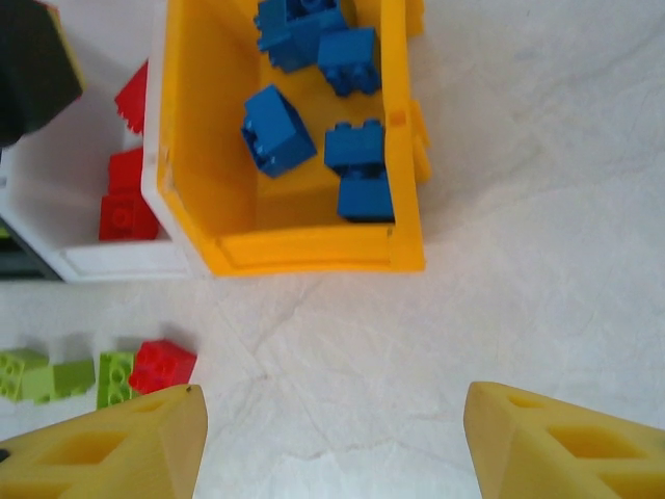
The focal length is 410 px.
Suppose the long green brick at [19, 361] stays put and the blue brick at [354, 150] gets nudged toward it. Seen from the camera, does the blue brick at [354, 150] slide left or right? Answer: Left
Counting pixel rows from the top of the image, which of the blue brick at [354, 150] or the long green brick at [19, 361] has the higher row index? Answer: The long green brick
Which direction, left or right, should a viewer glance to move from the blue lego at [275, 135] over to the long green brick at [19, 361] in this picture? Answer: Left
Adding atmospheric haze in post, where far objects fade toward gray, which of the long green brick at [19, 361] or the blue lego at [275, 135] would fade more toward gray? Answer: The long green brick
